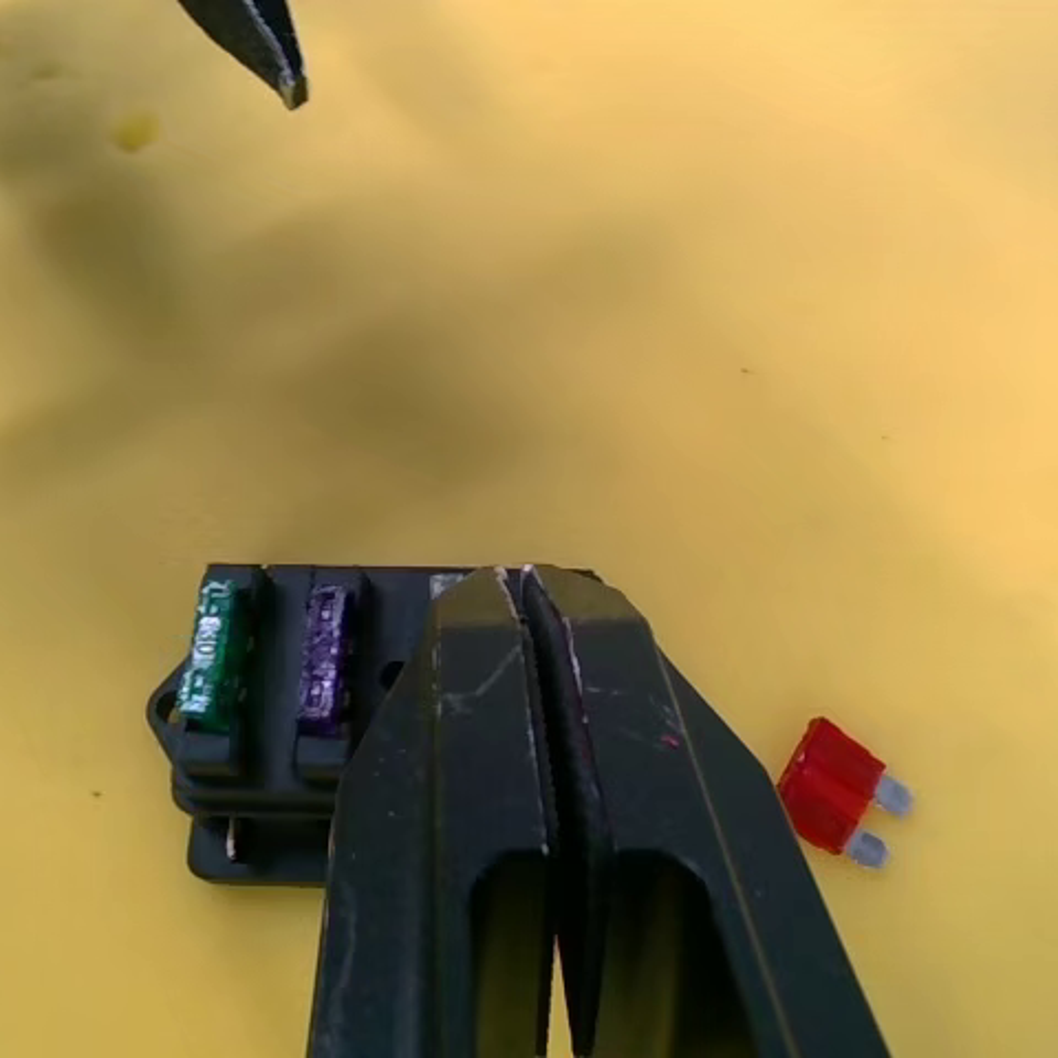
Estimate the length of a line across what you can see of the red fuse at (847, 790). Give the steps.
True size ≈ 1.8 cm
Edges: (817, 847), (869, 752)
Size in the image = √((869 - 817)² + (847 - 752)²) = 108 px
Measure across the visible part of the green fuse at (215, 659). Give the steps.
True size ≈ 2.2 cm
Edges: (201, 729), (232, 585)
Size in the image = √((232 - 201)² + (729 - 585)²) = 147 px
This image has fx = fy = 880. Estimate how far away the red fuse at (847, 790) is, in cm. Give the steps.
Distance from the camera = focal length · true size / size in the image = 880 · 1.8 / 108 = 14.7 cm
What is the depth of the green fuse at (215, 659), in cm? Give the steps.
Distance from the camera = focal length · true size / size in the image = 880 · 2.2 / 147 = 13.2 cm
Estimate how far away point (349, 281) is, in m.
0.188
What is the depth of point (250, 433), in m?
0.171
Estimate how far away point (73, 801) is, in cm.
14.0
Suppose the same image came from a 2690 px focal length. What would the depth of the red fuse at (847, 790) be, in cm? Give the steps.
Distance from the camera = focal length · true size / size in the image = 2690 · 1.8 / 108 = 44.8 cm
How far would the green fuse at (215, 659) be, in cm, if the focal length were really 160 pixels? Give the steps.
Distance from the camera = focal length · true size / size in the image = 160 · 2.2 / 147 = 2.4 cm
